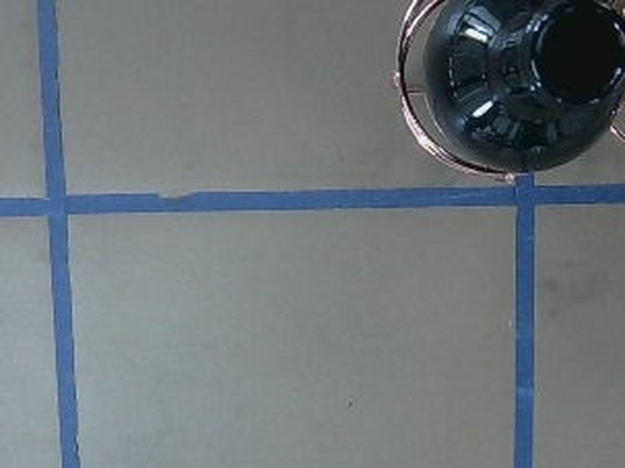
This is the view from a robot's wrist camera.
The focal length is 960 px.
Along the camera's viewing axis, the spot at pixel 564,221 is 49cm out.
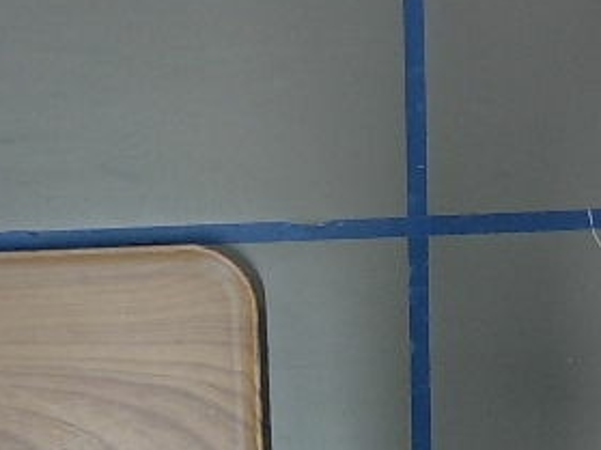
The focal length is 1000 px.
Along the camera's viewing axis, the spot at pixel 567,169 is 50cm out.
